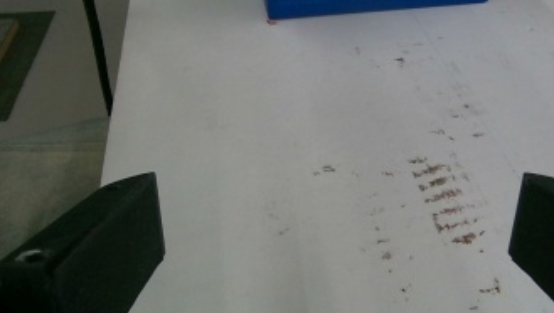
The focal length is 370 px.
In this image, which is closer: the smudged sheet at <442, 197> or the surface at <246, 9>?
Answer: The smudged sheet at <442, 197>.
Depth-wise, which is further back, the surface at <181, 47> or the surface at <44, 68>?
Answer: The surface at <44, 68>.
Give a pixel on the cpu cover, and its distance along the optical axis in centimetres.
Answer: I'd need a view that shows the cpu cover, and this one doesn't.
